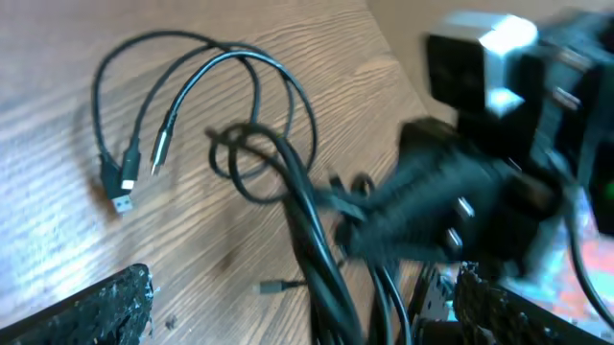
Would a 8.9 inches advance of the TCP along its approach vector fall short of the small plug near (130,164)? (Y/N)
N

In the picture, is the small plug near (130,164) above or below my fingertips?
above

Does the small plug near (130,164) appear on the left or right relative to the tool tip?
left

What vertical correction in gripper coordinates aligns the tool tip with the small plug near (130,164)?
down: 1.1 inches

